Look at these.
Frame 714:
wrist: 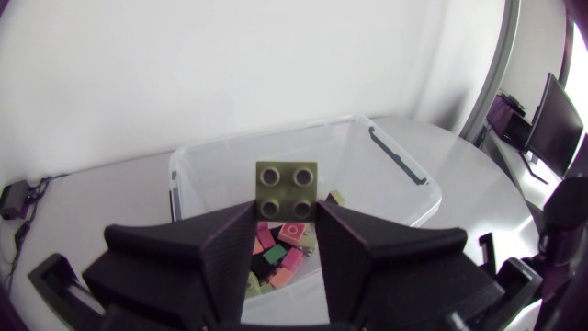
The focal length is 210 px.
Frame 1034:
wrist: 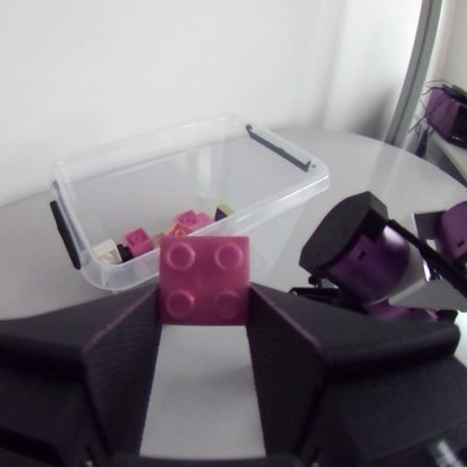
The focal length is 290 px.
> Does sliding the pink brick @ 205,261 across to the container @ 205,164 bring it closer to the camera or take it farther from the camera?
farther
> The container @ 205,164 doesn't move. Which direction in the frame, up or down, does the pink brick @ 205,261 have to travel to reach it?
up
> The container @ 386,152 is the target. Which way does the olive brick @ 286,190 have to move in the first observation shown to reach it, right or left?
right
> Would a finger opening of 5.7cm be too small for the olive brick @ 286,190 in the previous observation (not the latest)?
no
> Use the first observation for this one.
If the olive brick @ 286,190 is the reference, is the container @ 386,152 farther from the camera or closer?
farther
